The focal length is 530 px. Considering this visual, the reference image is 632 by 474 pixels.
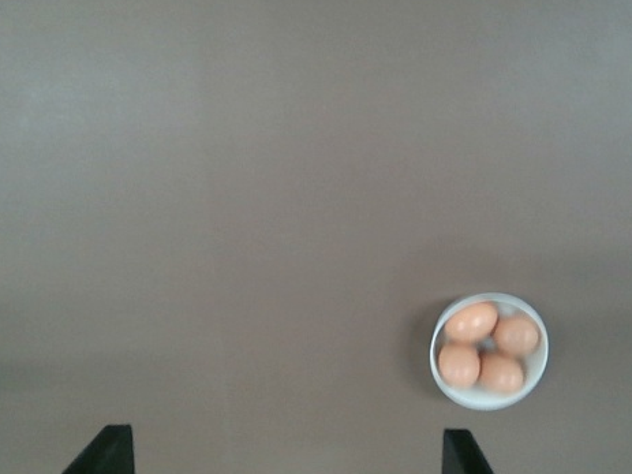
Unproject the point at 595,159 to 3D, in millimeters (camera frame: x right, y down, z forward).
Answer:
(286, -80, 533)

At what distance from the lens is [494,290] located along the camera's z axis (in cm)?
55.8

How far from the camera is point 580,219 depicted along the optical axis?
1.780ft

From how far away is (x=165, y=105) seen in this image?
1.780 feet

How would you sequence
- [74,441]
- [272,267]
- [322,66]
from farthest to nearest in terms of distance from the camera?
[74,441] → [272,267] → [322,66]

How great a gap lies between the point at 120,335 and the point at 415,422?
342mm

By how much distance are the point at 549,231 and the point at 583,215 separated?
39mm

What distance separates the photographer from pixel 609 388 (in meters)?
0.570

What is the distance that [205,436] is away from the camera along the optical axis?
599mm

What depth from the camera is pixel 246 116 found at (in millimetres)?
541

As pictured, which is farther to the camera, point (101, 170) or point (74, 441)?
point (74, 441)

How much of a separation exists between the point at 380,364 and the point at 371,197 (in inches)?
7.19

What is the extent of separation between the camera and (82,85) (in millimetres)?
543

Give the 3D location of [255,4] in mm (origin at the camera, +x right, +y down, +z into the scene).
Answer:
(-59, -229, 524)

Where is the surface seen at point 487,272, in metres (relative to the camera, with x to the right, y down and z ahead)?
(0.182, 0.038, 0.555)

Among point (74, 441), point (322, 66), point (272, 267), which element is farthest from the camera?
point (74, 441)

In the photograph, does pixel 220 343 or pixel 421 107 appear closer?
pixel 421 107

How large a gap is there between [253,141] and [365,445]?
0.358 meters

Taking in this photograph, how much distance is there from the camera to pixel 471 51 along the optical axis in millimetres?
522

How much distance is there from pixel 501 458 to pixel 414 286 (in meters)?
0.227

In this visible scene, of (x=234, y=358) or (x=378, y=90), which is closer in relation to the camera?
(x=378, y=90)

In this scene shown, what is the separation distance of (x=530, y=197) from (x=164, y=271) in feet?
1.289

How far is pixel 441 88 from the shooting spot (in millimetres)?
528
